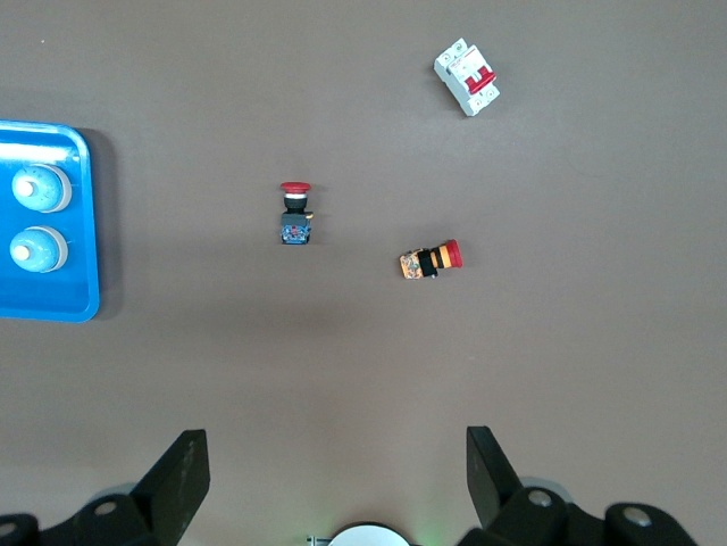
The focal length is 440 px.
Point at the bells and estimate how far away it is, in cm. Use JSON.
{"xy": [40, 188], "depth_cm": 55.8}
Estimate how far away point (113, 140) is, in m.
0.58
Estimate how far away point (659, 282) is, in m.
0.59
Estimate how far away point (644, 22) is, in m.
0.52
